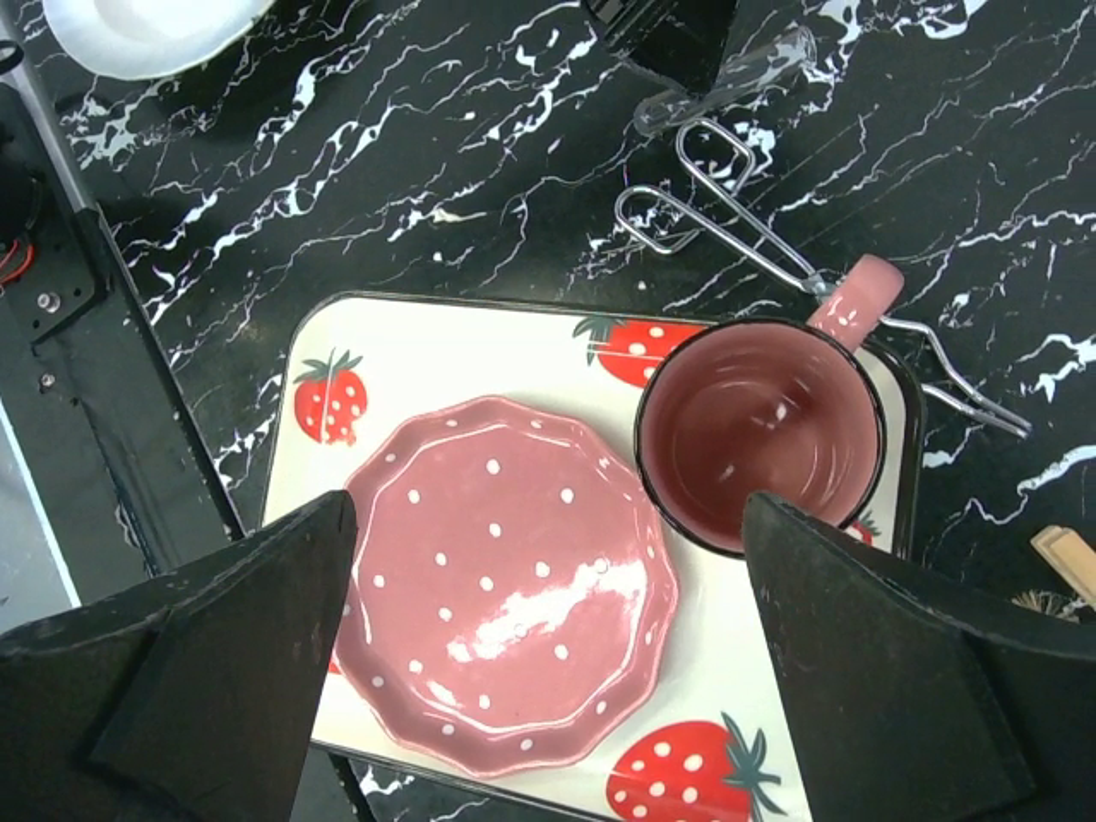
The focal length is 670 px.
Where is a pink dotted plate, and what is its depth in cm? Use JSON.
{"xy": [511, 600], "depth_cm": 36.3}
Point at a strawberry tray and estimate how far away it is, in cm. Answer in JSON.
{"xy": [398, 360], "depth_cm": 40.2}
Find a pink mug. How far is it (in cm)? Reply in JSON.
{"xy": [762, 403], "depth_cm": 34.4}
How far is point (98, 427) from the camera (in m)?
0.453
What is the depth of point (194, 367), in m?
0.443
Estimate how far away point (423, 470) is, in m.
0.381
